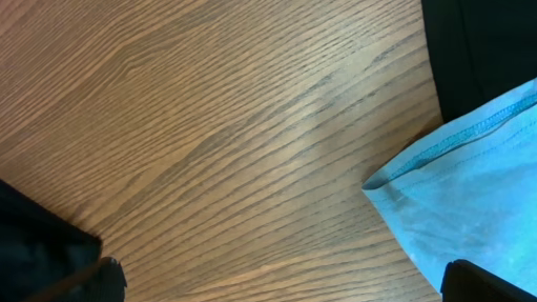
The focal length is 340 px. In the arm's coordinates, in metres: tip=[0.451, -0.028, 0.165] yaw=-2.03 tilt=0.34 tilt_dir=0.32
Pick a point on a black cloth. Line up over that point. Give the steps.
Black cloth: pixel (518, 16)
Where the gripper would land: (339, 158)
Gap right in the picture ≈ 0.107 m
Gap up in the picture ≈ 0.097 m
Picture right, in the arm's axes = (cos(yaw), sin(yaw)) = (cos(-2.03), sin(-2.03)) = (-0.443, -0.896)
Picture up, in the arm's axes = (-sin(yaw), cos(yaw)) = (0.896, -0.443)
Move = gap right * picture right + gap up * picture up = 0.107 * (-0.443, -0.896) + 0.097 * (0.896, -0.443) = (0.040, -0.139) m
Target = tip + move = (0.451, -0.028) + (0.040, -0.139) = (0.491, -0.167) m
Length of the move = sqrt(0.040^2 + (-0.139)^2) = 0.145 m
Already lined up (within 0.02 m)? 0.145 >= 0.02, so no
